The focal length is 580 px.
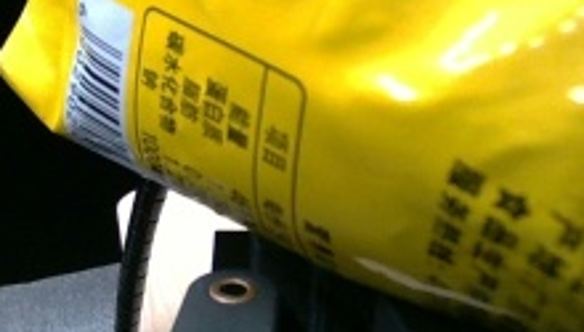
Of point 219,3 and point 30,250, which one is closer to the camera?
point 219,3

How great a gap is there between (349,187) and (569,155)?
21 millimetres

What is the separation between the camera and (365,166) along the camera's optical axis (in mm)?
60

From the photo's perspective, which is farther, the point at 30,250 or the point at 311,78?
the point at 30,250

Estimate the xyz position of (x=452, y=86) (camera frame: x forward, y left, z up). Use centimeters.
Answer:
(5.4, -1.4, 0.7)

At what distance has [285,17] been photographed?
0.198 feet

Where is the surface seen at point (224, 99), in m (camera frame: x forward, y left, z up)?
(0.066, 0.008, 0.008)

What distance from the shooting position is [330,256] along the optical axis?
0.071 metres

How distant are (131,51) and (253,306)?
35mm

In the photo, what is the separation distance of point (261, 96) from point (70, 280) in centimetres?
143.9

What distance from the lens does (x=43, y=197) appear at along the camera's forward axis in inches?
40.91

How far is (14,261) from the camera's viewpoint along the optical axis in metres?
1.069

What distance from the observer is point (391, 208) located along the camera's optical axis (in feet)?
0.201

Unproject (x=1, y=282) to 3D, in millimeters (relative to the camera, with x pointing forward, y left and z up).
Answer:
(1085, 570, -229)

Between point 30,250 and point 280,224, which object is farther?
point 30,250

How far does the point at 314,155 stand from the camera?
0.063m

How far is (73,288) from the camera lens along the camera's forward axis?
1.340m

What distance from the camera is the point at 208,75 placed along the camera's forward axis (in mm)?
66

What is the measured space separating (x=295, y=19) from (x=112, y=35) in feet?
0.083

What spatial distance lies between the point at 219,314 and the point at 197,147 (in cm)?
2.1

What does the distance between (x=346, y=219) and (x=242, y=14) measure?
0.083 ft
